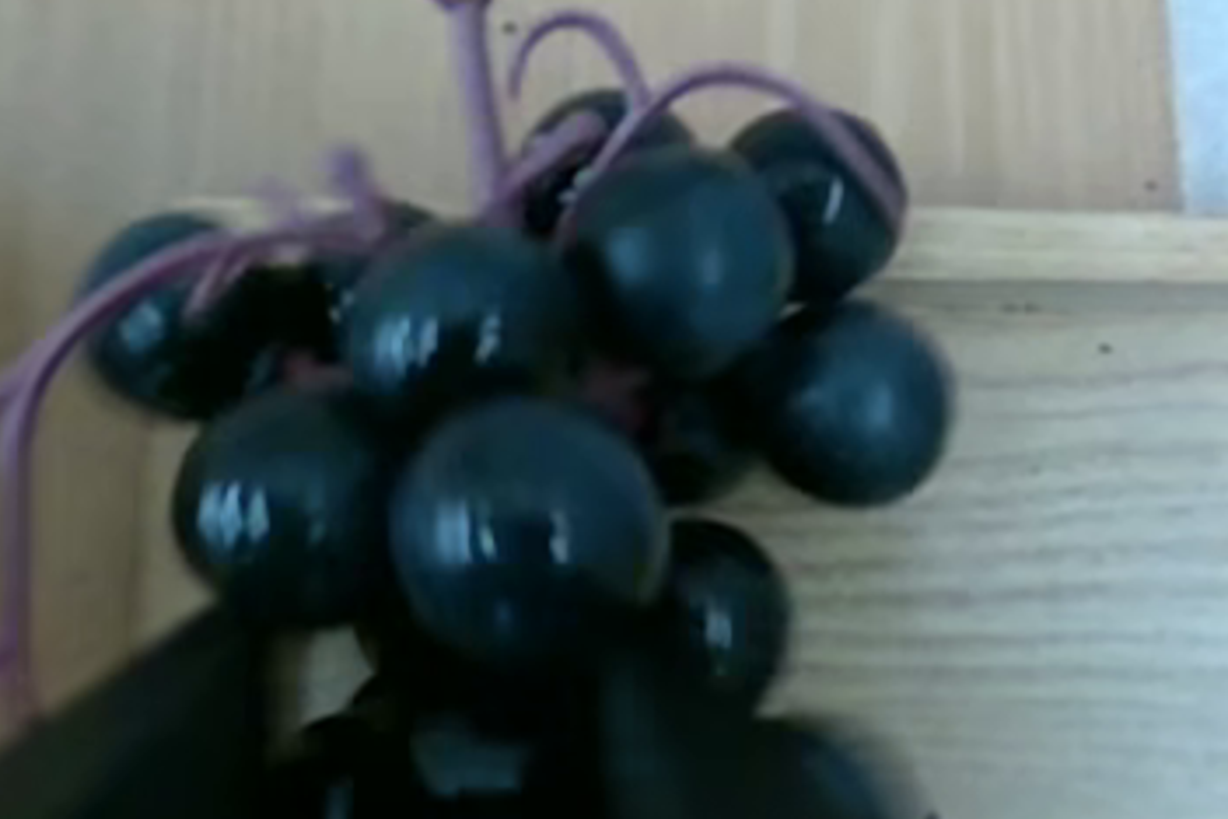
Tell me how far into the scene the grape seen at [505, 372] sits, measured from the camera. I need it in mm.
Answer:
108 mm.
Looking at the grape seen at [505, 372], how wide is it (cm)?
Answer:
2.0 cm.
